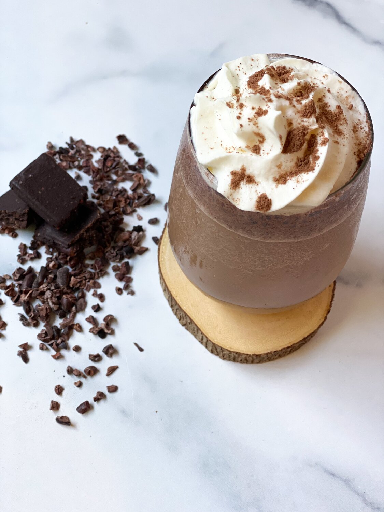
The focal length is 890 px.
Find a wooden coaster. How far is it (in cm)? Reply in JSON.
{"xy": [238, 320], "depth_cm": 46.8}
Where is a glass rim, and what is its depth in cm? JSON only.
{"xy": [338, 74], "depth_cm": 38.8}
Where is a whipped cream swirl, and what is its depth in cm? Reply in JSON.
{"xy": [278, 132], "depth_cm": 36.4}
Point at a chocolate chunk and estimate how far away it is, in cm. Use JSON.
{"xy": [50, 191], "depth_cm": 49.1}
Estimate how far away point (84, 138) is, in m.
0.55
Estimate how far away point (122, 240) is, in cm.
51.3
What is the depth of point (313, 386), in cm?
47.4
